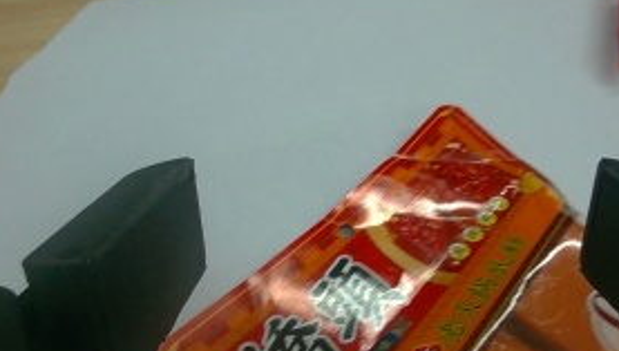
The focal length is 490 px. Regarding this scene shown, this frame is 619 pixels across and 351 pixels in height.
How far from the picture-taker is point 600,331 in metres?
0.17

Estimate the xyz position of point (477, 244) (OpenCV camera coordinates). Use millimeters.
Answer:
(73, 30, 203)

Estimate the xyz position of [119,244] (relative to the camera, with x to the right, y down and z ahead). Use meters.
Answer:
(-0.027, 0.010, 0.073)

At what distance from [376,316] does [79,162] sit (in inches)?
6.51

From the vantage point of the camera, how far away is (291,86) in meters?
0.29

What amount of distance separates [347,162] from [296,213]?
42 millimetres

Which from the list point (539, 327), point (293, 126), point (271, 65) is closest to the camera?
point (539, 327)

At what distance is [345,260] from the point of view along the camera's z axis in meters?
0.20

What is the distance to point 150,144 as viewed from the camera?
259 mm

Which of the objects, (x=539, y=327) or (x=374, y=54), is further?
(x=374, y=54)

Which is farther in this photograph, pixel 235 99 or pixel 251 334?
pixel 235 99

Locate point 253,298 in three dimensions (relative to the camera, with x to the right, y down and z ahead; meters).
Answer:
(-0.021, 0.047, 0.188)

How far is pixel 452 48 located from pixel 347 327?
0.21 metres

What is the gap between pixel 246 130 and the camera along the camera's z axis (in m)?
0.27

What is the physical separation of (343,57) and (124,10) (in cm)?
15.0

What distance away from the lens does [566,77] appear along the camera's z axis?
296 mm

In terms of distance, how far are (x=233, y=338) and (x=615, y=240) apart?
0.13 meters

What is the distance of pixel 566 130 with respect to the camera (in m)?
0.26

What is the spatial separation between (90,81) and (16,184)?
7.7cm

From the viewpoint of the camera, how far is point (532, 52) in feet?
1.02

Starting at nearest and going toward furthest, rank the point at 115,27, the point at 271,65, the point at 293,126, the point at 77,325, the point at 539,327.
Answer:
the point at 77,325 → the point at 539,327 → the point at 293,126 → the point at 271,65 → the point at 115,27

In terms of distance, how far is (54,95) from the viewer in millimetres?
286
